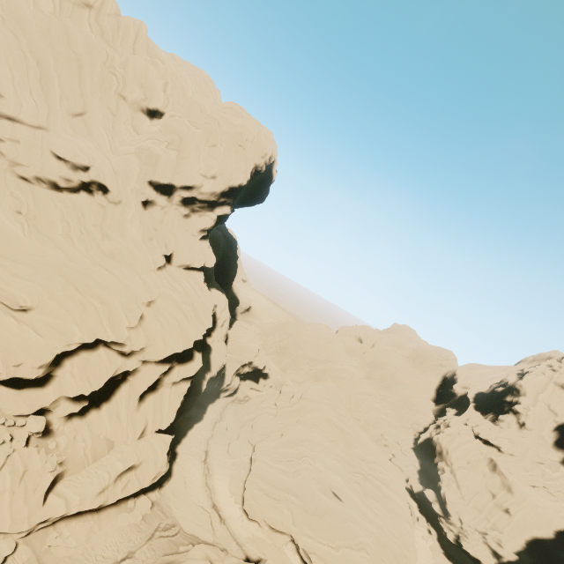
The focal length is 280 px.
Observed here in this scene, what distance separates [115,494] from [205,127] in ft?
124

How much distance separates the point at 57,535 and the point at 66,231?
24.6m

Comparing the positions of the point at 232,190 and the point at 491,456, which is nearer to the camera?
the point at 232,190

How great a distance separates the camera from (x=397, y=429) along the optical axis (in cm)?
6631

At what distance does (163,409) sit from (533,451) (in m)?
59.2

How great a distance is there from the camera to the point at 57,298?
22719 mm

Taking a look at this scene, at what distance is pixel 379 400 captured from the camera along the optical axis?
69750 millimetres

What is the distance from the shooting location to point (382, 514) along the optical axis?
121 ft

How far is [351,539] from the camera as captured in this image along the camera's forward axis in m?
32.7

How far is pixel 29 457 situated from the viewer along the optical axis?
1980cm

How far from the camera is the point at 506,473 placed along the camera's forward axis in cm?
4456

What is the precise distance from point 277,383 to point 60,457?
52422 millimetres

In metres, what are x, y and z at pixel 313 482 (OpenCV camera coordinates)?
(3.93, 25.19, 35.44)

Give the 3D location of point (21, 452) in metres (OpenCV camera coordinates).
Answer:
(-17.93, 11.74, 19.42)

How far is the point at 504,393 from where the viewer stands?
52562 millimetres

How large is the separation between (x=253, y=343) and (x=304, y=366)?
28.8 m

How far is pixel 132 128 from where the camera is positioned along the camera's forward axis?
32.6m

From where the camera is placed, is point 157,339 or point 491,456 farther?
point 491,456

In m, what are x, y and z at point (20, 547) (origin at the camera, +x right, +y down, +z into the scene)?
(-17.60, 17.90, 19.00)

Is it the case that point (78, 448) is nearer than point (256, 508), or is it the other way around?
point (78, 448)

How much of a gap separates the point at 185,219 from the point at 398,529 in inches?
1906

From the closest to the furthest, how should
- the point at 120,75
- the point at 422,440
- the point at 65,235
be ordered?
the point at 65,235, the point at 120,75, the point at 422,440

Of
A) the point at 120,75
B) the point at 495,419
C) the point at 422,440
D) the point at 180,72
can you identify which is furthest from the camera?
the point at 422,440
